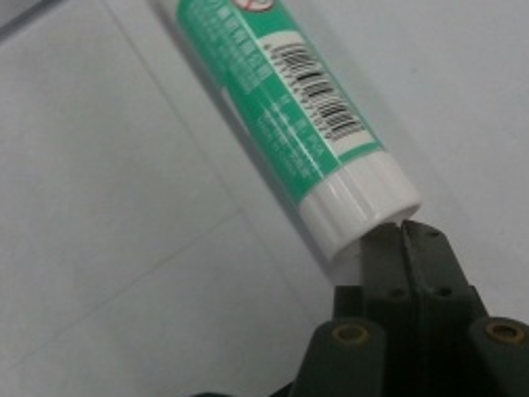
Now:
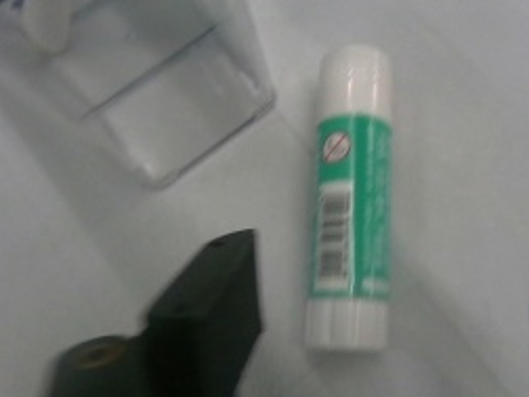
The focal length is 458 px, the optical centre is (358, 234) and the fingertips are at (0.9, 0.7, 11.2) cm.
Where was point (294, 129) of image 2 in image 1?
[114, 10]
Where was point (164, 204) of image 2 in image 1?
out of view
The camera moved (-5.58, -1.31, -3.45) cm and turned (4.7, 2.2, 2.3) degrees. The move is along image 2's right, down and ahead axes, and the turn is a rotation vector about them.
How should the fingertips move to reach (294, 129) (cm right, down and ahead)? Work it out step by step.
In image 1: (114, 10)
Lens distortion: small
With the camera's turn undone = (114, 10) rotated by (-4.7, -2.2, -2.3) degrees = (92, 61)
Disparity in x = 92 − 294 = -202 px
Pixels from centre = 92 − 358 = -266 px
Depth = (focal length × move right − pixels from centre × move ahead) / disparity = (458 × (-5.58) − (-266) × (-3.45)) / (-202) = (-2555.64 − 917.7) / (-202) = -3473.34 / (-202) = 17.2 cm
Right of the camera = (x − centre x) × depth / focal length = (294 − 358) × 17.2 / 458 = -2.4 cm
Down from the camera = (y − centre y) × depth / focal length = (129 − 234) × 17.2 / 458 = -3.9 cm
From the fingertips = (right, down, depth) − fingertips = (-2.4, -3.9, 17.2) − (0.9, 0.7, 11.2) = (-3.3, -4.6, 6.0) cm
Would closing now pinch that exact spot? no
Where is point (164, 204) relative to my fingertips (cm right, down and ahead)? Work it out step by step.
In image 1: out of view, so can't triangulate
Depth by eye ≈ 16.3 cm
Right of the camera = (x − centre x) × depth / focal length = (164 − 358) × 16.3 / 458 = -6.9 cm
Down from the camera = (y − centre y) × depth / focal length = (204 − 234) × 16.3 / 458 = -1.1 cm
From the fingertips = (right, down, depth) − fingertips = (-6.9, -1.1, 16.3) − (0.9, 0.7, 11.2) = (-7.8, -1.8, 5.1) cm
Would closing now pinch that exact spot? no
